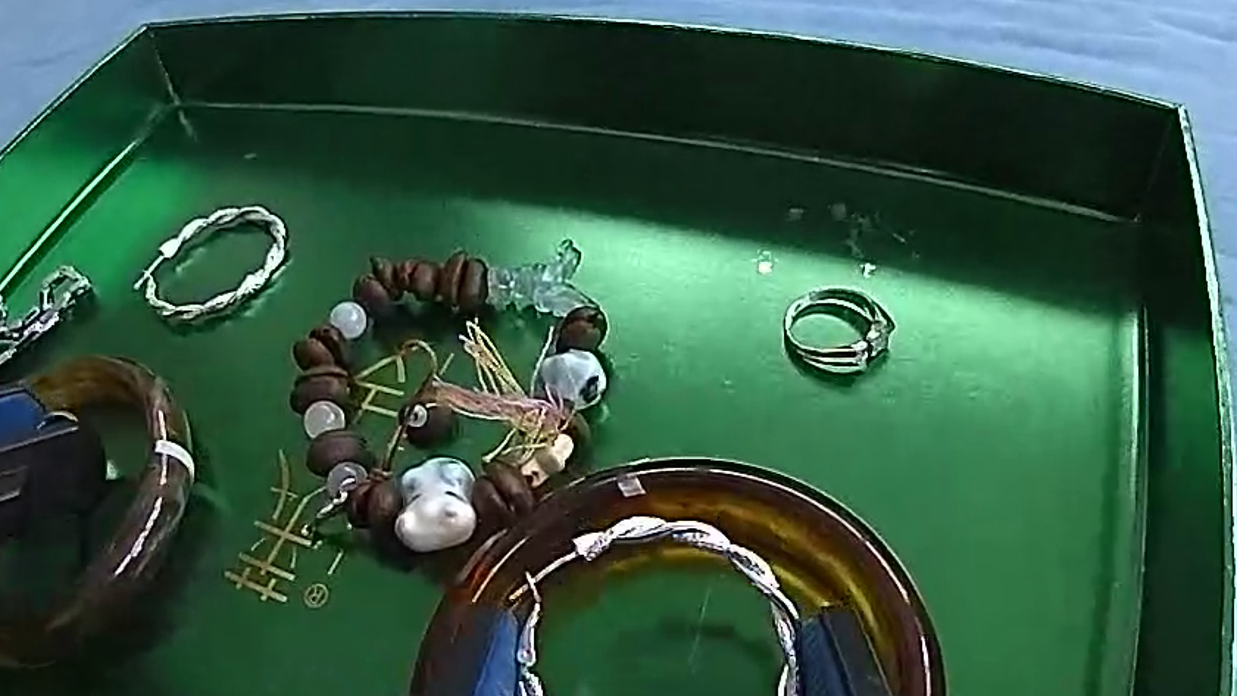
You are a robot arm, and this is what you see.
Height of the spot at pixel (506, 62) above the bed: 23 mm.
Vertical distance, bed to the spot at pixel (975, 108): 26 mm.
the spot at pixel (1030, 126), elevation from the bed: 25 mm.
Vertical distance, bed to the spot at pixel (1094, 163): 20 mm.
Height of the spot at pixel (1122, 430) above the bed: 0 mm.
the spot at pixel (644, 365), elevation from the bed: 0 mm.
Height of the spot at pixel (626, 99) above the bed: 16 mm.
